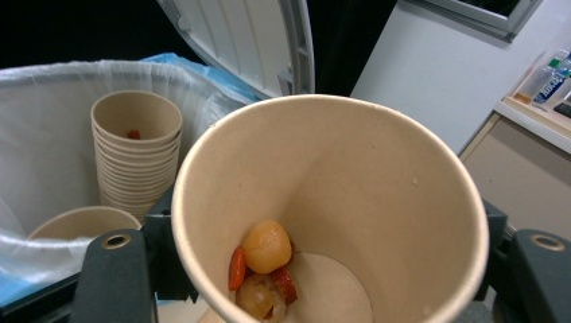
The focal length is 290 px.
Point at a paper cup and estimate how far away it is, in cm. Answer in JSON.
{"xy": [322, 163], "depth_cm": 11.9}
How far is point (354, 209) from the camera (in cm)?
12.5
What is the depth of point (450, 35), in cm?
128.3
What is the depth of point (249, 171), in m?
0.104
